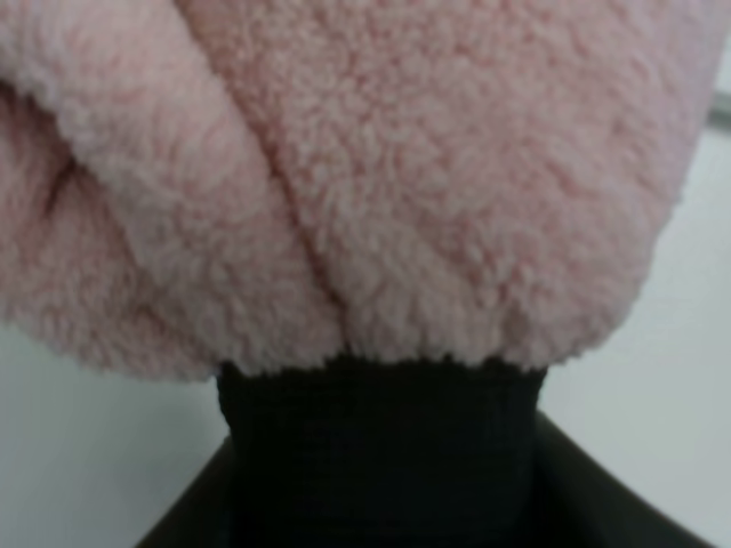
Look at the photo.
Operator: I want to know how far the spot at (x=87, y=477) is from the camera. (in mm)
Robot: I'd estimate 214 mm.
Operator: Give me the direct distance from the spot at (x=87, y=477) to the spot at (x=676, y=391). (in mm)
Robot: Roughly 203 mm.
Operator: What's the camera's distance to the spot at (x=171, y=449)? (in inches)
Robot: Roughly 8.6 in.
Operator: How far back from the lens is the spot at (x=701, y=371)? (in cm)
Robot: I'd estimate 25.5 cm.
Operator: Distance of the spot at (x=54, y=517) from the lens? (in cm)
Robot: 21.3 cm, roughly.
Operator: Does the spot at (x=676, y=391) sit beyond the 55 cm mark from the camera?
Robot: no
